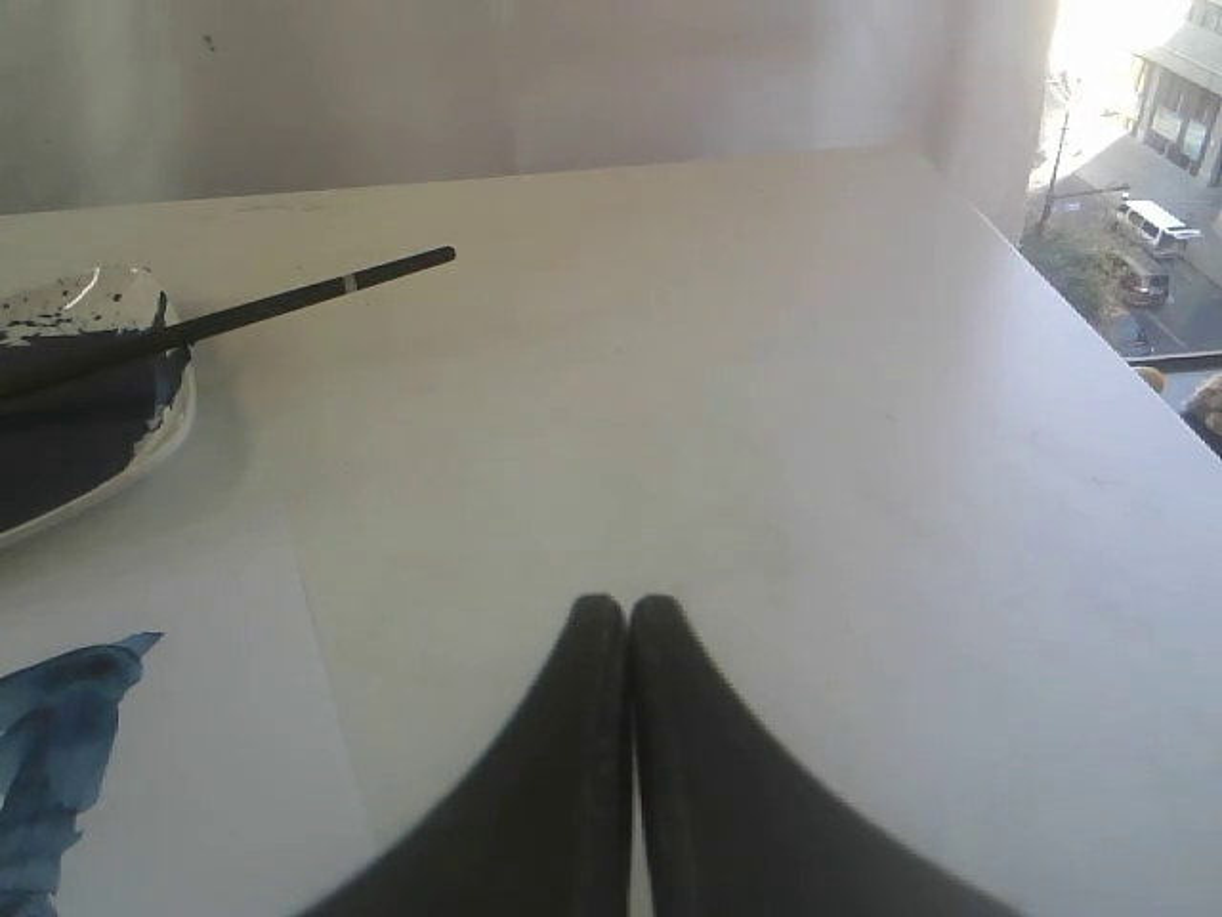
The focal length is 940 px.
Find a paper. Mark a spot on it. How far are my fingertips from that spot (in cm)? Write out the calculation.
Where the fingertips would meet: at (621, 681), depth ≈ 12.0 cm
Paper: at (226, 810), depth ≈ 28.6 cm
Forward = object depth − fingertip depth = 28.6 − 12.0 = 16.6 cm
Right of the fingertips ≈ -11.7 cm
Down from the fingertips ≈ 8.5 cm
Total distance = √(forward² + right² + down²) = √(16.6² + (-11.7)² + 8.5²) = 22.0 cm
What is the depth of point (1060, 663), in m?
0.314
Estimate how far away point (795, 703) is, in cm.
30.6
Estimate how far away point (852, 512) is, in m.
0.379
